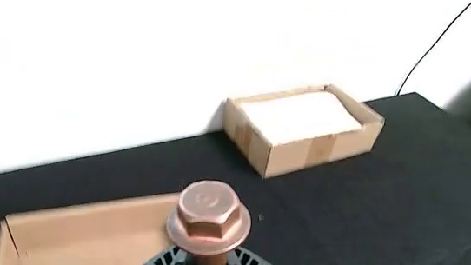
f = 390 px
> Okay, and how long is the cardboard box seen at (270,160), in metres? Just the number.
0.194
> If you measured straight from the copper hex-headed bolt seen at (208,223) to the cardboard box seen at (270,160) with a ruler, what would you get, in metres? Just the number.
0.339
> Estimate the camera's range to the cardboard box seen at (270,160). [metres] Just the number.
0.434
